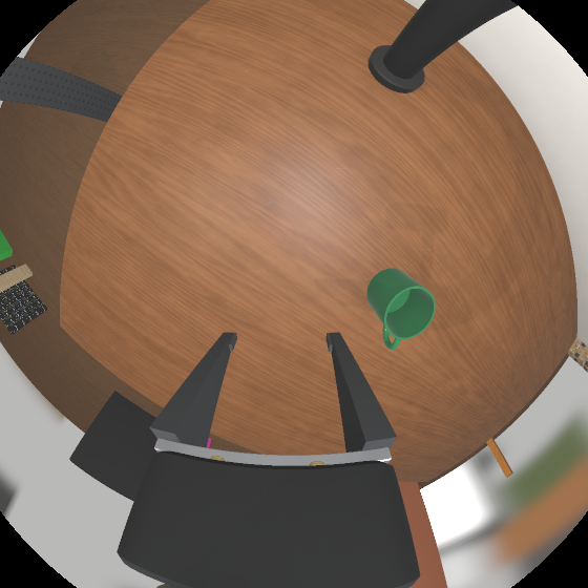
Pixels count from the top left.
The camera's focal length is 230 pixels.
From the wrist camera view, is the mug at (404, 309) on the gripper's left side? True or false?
False.
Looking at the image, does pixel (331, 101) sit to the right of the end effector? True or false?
True.
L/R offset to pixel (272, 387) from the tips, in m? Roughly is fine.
Left by 0.03 m.
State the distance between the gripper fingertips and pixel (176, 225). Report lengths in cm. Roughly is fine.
26 cm.
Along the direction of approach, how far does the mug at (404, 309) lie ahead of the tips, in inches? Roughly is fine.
7 in.
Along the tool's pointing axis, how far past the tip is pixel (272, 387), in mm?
182 mm.
